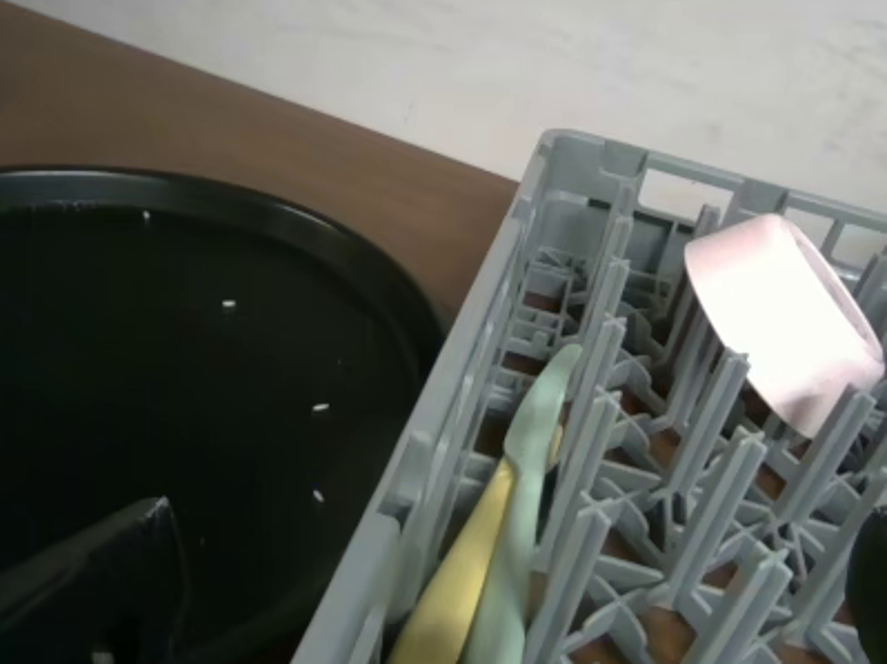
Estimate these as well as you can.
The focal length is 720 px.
**What's the fingertip-to-target distance if the target is the black tray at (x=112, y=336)? Measure in cm.**
I estimate 33.0cm.

**Determine if the end effector, advanced 10cm along its pointing direction, would still be short of the small pink bowl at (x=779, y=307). True or false?**
True.

**Relative to the hand, does the small pink bowl fall on the left or right?**
Right.

